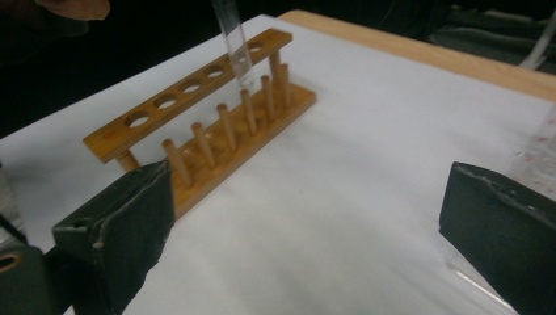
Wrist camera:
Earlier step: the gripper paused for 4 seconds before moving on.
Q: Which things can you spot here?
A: Wooden rack, clear tube, white surface, gripper jaws
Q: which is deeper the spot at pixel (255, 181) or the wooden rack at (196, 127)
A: The spot at pixel (255, 181) is deeper.
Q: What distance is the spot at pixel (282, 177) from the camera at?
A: It's roughly 29.5 cm from the lens.
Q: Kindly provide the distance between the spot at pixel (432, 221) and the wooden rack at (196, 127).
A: Estimated: 21.9 cm.
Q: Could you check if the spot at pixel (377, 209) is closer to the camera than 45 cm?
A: Yes
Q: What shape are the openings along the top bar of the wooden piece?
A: The openings are round.
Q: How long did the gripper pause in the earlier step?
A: It paused for 4 seconds.
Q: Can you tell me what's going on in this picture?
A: A clear tube is at a wooden test tube rack on a white surface, with dark gripper jaws in the foreground.
